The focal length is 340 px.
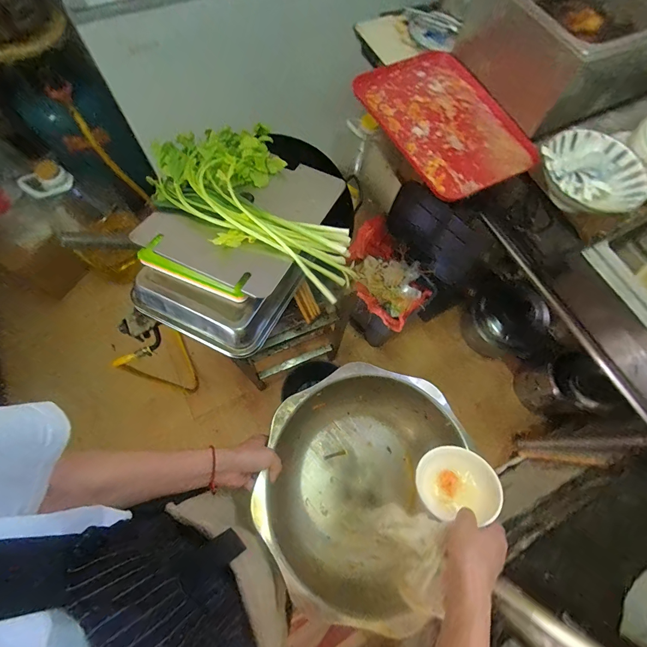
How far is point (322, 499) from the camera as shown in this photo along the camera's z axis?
60.6 cm

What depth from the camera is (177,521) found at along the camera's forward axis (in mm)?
390

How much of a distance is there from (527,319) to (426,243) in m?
0.591

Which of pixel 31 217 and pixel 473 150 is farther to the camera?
pixel 31 217

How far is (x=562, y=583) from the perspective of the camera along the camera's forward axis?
852mm

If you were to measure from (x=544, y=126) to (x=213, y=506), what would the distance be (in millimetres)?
950

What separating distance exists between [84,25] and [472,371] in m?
1.585

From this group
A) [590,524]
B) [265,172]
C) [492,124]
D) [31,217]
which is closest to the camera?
[265,172]

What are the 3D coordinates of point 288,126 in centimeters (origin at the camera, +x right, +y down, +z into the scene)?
(-11.3, -64.6, 109.9)

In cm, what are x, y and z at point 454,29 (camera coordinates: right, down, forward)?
(31.6, -70.9, 80.9)

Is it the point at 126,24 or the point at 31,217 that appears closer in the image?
the point at 126,24

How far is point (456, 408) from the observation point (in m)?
1.393

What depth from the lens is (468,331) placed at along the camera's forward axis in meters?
1.487

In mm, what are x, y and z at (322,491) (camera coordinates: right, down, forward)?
(-1, 306, 613)

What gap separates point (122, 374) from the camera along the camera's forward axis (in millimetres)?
1167

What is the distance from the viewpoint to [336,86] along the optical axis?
108.3 centimetres

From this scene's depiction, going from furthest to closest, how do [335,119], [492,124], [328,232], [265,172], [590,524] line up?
1. [335,119]
2. [590,524]
3. [492,124]
4. [265,172]
5. [328,232]

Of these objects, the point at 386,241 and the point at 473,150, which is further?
the point at 386,241

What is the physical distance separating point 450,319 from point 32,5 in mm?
1720

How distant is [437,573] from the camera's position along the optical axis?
387 mm

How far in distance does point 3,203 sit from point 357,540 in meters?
1.658

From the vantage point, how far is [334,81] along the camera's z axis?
3.519 feet

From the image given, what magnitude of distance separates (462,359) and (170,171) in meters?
1.298
